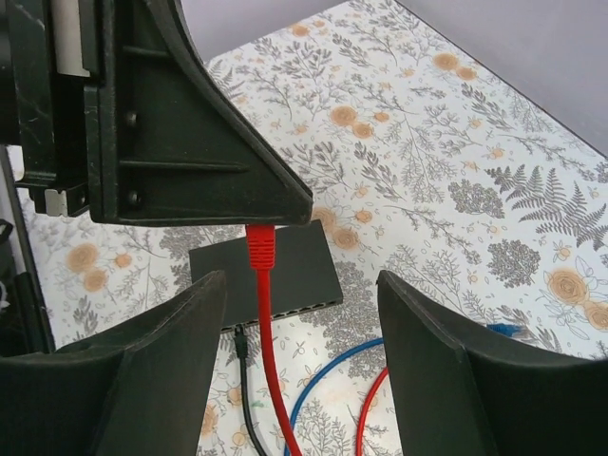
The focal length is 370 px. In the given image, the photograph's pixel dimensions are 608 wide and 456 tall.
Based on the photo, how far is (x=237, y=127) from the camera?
0.475 feet

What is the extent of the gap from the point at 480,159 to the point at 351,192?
182 mm

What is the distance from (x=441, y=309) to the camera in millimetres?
102

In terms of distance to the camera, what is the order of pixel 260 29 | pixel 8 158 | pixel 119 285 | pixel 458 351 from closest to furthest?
pixel 458 351 → pixel 119 285 → pixel 8 158 → pixel 260 29

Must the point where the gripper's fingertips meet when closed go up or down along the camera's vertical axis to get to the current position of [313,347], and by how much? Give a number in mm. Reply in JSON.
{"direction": "down", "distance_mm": 103}

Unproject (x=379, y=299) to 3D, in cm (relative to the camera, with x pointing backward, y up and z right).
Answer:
(-14.4, -2.6, 2.9)

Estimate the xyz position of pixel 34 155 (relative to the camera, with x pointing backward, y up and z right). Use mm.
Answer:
(-120, 25, -88)

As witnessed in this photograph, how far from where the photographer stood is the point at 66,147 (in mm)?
126

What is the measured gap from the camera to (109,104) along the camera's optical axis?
0.405ft

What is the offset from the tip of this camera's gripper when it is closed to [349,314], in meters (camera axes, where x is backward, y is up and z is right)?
(-0.261, -0.072, 0.051)

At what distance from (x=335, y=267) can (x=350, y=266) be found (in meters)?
0.017

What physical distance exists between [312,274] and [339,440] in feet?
0.540

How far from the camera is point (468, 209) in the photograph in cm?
46.3

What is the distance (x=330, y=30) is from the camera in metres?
0.655

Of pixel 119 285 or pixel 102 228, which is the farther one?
pixel 102 228

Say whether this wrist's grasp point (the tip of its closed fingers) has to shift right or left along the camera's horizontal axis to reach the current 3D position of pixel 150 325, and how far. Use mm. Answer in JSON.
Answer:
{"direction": "left", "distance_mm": 35}

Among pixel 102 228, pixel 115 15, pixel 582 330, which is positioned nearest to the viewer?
pixel 115 15

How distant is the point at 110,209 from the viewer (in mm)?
135

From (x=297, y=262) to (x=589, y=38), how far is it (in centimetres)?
44.8

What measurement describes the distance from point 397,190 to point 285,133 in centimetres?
18.4

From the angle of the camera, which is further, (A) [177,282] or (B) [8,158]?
(B) [8,158]

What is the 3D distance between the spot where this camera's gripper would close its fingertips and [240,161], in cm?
5.4

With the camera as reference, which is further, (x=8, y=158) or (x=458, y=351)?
(x=8, y=158)

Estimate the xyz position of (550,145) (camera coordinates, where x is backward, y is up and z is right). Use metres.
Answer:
(-0.503, 0.118, 0.335)

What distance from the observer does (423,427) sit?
0.091 metres

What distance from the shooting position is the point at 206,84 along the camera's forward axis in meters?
0.135

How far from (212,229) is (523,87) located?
50.6 cm
